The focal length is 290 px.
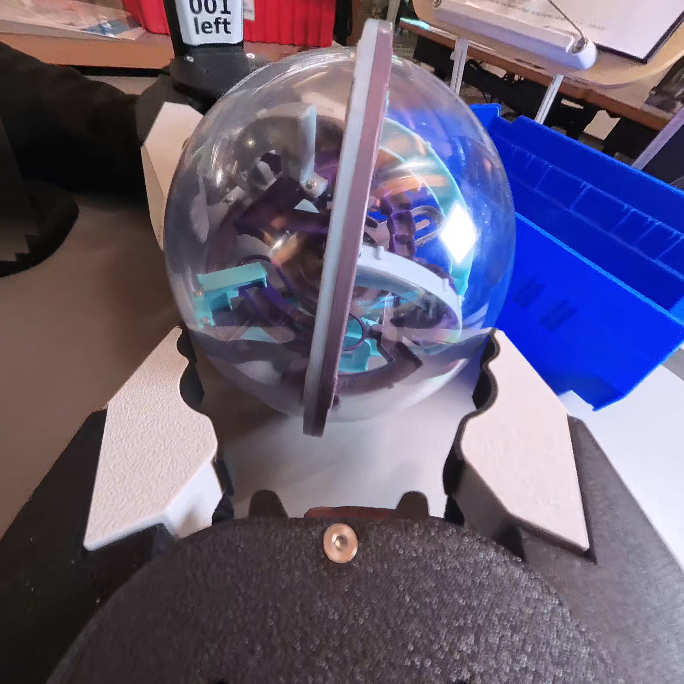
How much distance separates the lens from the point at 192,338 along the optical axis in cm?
11.3

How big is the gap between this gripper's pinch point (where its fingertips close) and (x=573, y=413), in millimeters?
204

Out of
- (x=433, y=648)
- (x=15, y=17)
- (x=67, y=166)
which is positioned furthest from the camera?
(x=15, y=17)

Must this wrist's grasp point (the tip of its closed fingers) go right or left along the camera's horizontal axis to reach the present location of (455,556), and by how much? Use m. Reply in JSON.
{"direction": "right", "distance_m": 0.019}

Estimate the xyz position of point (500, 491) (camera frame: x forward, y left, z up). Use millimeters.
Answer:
(61, -34, -32)

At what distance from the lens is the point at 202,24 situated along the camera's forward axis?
178 millimetres

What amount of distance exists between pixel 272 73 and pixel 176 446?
0.118 m

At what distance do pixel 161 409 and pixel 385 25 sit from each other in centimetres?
11.8

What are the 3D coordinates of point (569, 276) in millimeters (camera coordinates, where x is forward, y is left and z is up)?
(170, -135, 39)

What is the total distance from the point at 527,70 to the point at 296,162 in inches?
73.93

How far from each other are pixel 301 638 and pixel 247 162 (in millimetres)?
113

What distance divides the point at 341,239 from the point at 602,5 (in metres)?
0.435

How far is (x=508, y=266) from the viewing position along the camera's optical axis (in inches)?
4.26

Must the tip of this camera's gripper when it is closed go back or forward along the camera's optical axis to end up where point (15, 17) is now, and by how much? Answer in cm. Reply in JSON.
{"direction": "forward", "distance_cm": 30.1}

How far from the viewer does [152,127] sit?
15.2 centimetres

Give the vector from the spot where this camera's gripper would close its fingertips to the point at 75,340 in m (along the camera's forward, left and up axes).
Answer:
(0.043, 0.182, -0.013)

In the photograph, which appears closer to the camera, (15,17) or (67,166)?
(67,166)

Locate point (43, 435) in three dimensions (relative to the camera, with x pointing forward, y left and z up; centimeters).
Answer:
(15.9, 16.6, -5.2)

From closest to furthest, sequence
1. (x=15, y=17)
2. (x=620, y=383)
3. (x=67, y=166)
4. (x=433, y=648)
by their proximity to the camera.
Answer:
(x=433, y=648), (x=620, y=383), (x=67, y=166), (x=15, y=17)

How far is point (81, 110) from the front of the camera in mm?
242

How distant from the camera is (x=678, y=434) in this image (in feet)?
0.739

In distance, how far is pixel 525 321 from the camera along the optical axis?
20.8 cm

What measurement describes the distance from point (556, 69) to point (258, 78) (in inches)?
15.88

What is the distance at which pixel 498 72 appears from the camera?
153.7 centimetres

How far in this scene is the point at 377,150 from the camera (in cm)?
7.2

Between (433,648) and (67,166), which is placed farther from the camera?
(67,166)

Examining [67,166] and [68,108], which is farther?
[67,166]
